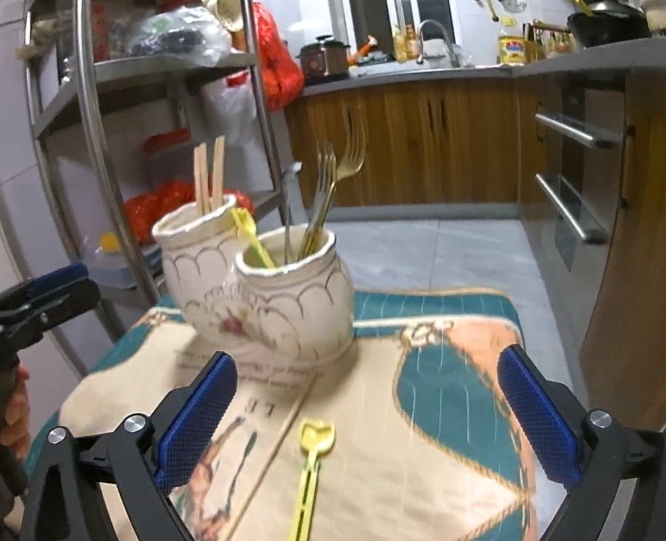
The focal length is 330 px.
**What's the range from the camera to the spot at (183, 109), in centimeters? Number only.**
92.8

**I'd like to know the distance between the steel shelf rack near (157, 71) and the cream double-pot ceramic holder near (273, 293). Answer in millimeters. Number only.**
562

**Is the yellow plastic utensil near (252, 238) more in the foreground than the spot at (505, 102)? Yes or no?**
Yes

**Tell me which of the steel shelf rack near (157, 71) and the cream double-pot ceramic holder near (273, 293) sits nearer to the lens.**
cream double-pot ceramic holder

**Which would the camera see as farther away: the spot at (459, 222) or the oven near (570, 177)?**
spot at (459, 222)

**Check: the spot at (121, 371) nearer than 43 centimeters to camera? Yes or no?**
Yes

